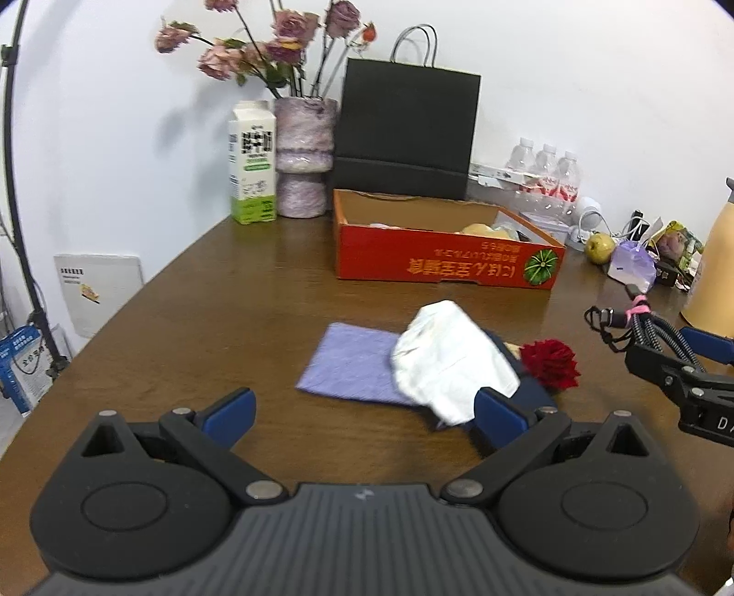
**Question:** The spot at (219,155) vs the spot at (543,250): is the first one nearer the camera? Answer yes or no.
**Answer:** no

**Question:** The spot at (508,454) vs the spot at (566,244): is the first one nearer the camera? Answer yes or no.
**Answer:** yes

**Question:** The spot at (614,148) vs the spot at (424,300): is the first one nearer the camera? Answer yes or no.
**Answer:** no

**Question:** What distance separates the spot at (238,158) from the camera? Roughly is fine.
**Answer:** approx. 532 mm

